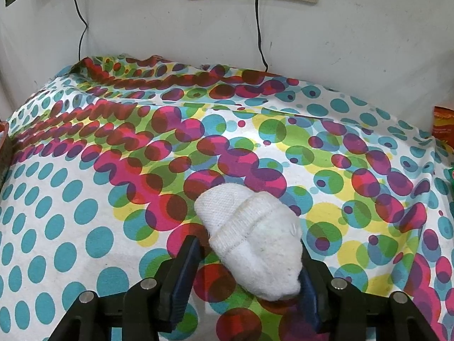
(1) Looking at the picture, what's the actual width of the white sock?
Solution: 4 cm.
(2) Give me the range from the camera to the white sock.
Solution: 10 cm.
